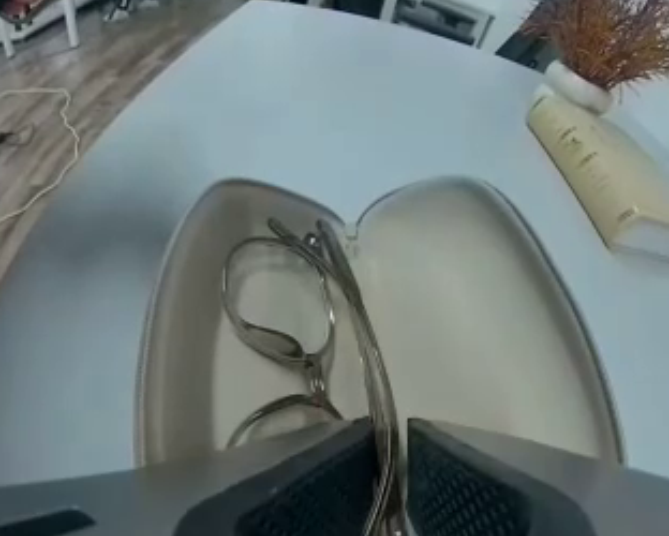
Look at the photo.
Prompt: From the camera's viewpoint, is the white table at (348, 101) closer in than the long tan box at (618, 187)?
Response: no

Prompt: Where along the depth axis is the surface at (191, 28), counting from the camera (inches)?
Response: about 87.3 in

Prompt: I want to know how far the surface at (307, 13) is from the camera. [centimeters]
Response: about 48.3 cm

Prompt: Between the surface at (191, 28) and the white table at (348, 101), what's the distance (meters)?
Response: about 2.869 m

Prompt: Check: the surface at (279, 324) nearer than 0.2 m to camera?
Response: yes

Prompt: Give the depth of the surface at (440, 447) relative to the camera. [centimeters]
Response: about 8.5 cm

